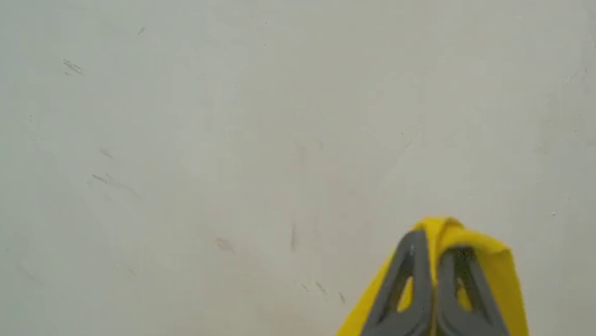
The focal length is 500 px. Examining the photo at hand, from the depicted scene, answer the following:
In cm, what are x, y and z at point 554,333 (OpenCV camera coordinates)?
(22.9, 15.2, 41.7)

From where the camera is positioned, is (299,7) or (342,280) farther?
(342,280)

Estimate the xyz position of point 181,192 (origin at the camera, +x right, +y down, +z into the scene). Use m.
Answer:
(-0.092, 0.020, 0.455)

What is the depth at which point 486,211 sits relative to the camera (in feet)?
1.272

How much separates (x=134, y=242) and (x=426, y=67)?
0.298m

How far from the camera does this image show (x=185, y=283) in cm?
49.5

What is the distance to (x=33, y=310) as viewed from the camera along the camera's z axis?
1.826ft

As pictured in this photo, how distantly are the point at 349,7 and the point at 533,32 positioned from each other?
0.431 ft

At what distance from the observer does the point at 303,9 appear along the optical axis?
1.217 ft

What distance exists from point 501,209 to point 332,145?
145mm

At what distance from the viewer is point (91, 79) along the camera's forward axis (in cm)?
43.8

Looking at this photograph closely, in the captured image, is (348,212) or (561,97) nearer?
(561,97)

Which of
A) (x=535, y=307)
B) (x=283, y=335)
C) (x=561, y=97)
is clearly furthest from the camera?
(x=283, y=335)

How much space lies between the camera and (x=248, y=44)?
39.1 cm

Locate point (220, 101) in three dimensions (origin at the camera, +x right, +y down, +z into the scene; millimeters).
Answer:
(-56, -50, 415)

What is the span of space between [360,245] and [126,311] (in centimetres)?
23.9

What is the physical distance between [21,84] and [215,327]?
0.258 m

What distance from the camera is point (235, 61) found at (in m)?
0.399

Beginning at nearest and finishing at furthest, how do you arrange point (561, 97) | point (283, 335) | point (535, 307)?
point (561, 97), point (535, 307), point (283, 335)

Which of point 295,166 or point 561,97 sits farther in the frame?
point 295,166

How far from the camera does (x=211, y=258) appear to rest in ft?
1.561

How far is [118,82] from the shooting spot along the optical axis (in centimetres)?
43.3

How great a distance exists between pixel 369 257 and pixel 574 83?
8.68 inches
